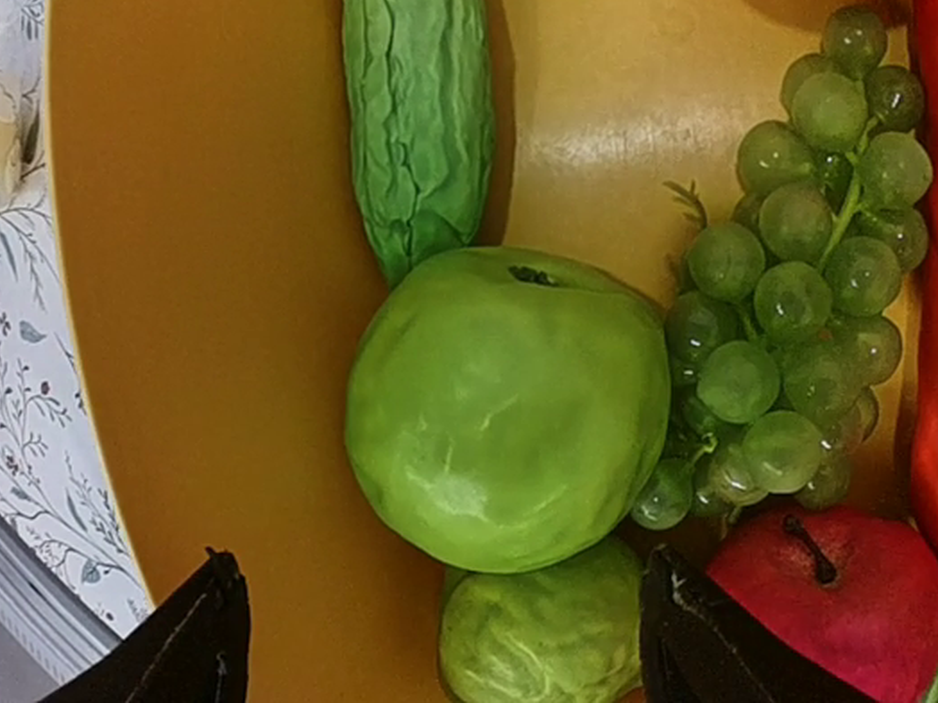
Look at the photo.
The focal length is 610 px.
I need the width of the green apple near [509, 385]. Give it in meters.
0.071 meters
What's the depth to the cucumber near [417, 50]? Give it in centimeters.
14.6 centimeters
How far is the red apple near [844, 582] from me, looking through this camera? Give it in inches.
4.3 inches
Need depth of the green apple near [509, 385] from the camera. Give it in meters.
0.111 meters
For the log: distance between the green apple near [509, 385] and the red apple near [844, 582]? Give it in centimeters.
9.9 centimeters
